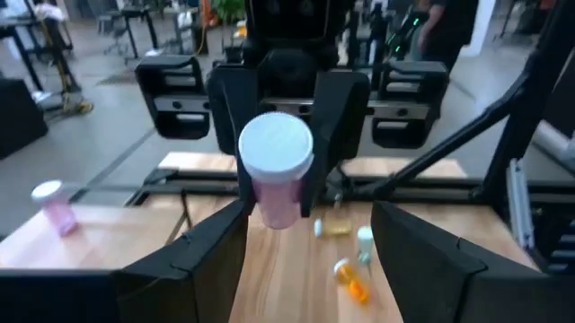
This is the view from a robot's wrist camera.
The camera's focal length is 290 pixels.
nearer of the spot at x=122, y=52 and the spot at x=190, y=238: spot at x=190, y=238
the spot at x=238, y=237 depth (from camera) (millimetres): 89
the spot at x=420, y=107 camera distance (millimetres): 182
the spot at x=420, y=107 to the spot at x=190, y=238 dist (millimetres): 163
measured depth of the spot at x=37, y=142 (millimetres): 2760
d_depth(the spot at x=135, y=170, the spot at x=187, y=163) (millimetres): 1568
